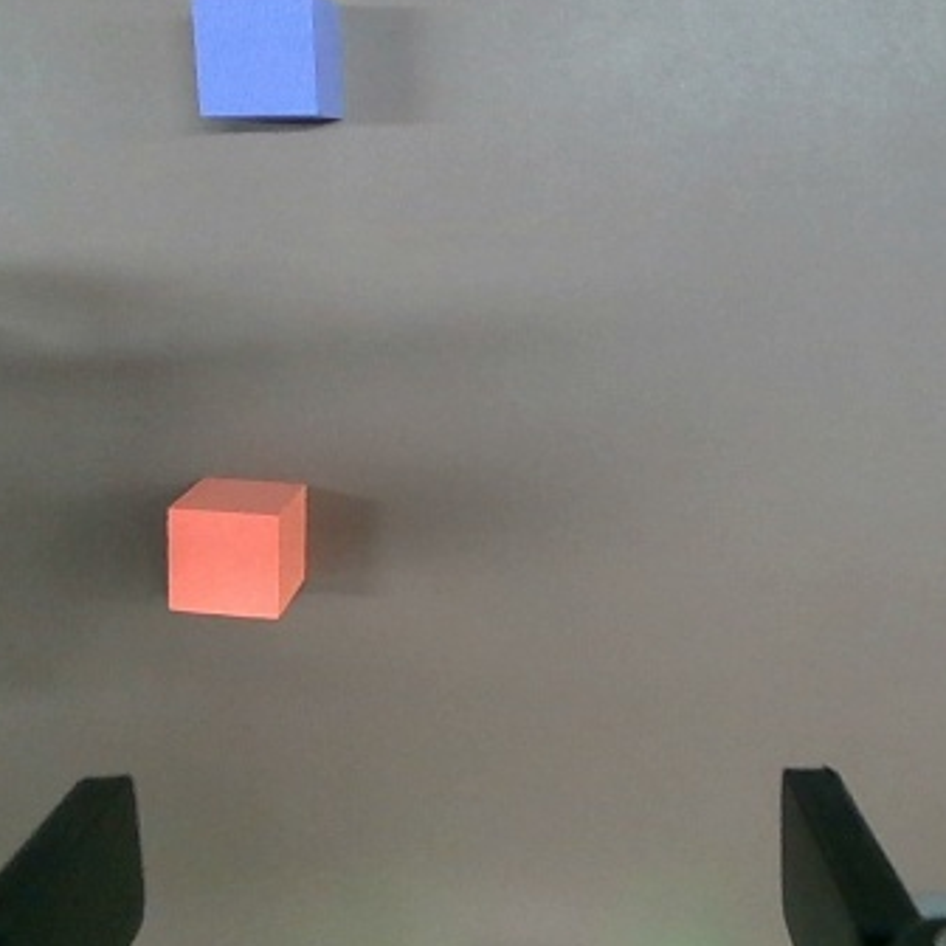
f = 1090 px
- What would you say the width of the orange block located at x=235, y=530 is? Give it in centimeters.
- Approx. 7.1 cm
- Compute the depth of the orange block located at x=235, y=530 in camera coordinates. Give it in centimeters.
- Approx. 59.3 cm
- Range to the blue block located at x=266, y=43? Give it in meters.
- Approx. 0.528 m
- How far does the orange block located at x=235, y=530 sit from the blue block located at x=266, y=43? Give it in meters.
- Approx. 0.255 m
